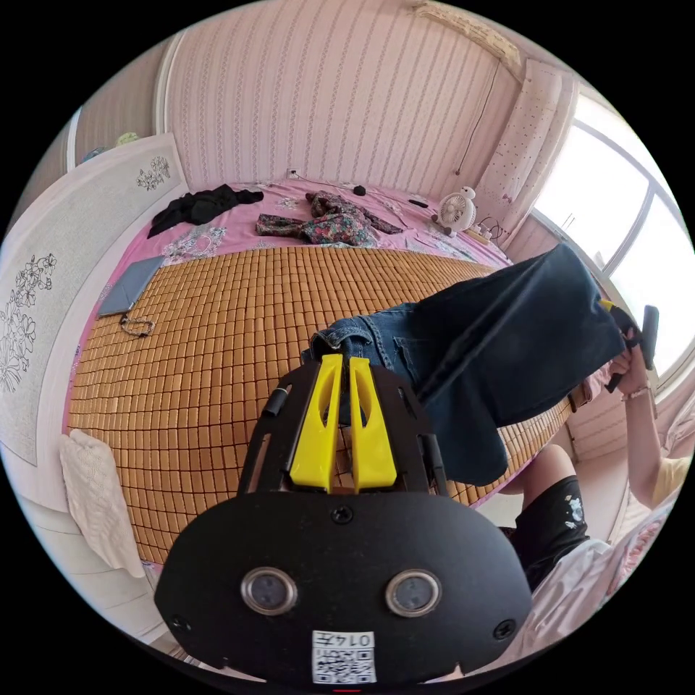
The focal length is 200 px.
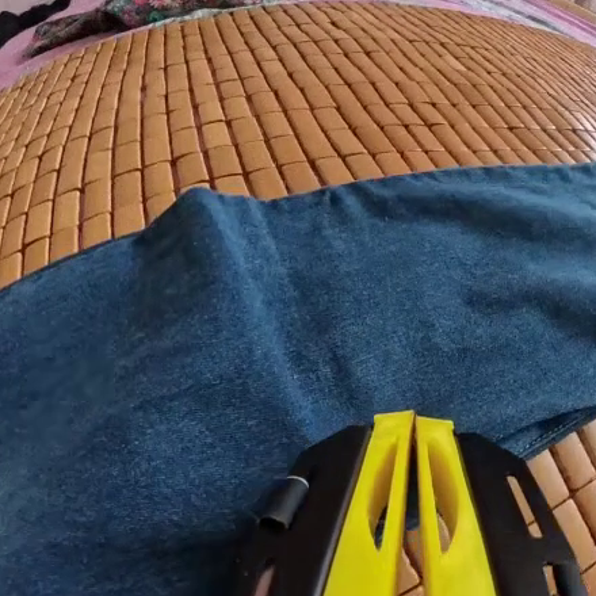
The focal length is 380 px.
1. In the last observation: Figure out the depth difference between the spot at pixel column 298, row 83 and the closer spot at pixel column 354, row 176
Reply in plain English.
The distance from the camera to the spot at pixel column 298, row 83 exceeds that to the spot at pixel column 354, row 176 by 8.9 cm.
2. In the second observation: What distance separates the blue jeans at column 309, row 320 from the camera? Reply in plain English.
The blue jeans at column 309, row 320 sit 20.3 cm from the camera.
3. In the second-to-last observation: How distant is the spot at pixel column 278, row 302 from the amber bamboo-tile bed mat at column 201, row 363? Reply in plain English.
Between the amber bamboo-tile bed mat at column 201, row 363 and the spot at pixel column 278, row 302, the distance is 24.6 cm.
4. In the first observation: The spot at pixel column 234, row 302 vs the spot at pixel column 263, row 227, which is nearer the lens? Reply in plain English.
Of the spot at pixel column 263, row 227 and the spot at pixel column 234, row 302, the one nearer the lens is the spot at pixel column 234, row 302.
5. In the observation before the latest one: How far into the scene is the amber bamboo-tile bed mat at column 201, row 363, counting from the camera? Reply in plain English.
Measured from the camera, the amber bamboo-tile bed mat at column 201, row 363 is 39.1 cm away.
